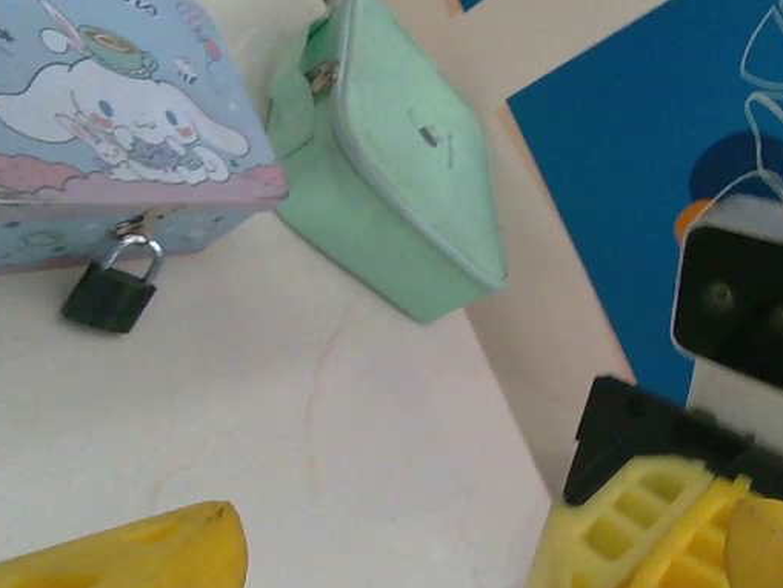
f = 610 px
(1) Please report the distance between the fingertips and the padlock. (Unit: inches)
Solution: 10.4
